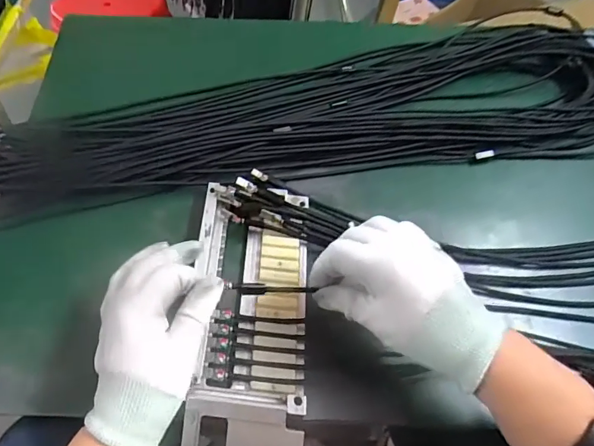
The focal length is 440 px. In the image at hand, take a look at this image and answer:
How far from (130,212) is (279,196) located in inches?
5.74

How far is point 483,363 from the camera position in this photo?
28.2 cm

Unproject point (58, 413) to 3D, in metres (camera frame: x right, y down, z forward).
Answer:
(-0.182, 0.145, 0.310)

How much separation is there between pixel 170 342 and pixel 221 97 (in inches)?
12.35

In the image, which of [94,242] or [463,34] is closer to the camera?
[94,242]

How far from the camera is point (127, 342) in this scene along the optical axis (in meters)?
0.270

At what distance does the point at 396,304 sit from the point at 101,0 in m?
1.298

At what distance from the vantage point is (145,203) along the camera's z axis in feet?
1.363

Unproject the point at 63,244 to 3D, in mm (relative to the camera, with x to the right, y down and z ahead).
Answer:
(-220, 20, 385)

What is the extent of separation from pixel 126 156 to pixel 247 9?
806mm

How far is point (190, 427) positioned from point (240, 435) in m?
0.037

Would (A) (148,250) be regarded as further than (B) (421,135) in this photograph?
No

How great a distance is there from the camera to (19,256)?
36.9cm

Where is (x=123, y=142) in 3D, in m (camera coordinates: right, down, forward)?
(-0.184, -0.085, 0.443)

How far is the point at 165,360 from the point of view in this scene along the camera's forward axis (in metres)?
0.280

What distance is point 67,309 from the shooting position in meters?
0.363

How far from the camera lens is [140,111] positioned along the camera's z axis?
47.7 cm

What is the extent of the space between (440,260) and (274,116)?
25.1cm

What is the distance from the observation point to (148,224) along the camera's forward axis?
40.6 cm

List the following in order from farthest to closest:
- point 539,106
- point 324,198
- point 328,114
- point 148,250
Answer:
1. point 539,106
2. point 328,114
3. point 324,198
4. point 148,250

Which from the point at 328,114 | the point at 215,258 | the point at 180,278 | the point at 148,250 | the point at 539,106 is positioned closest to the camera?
the point at 180,278

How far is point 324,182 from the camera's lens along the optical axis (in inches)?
18.38

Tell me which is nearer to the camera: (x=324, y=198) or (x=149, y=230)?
(x=149, y=230)
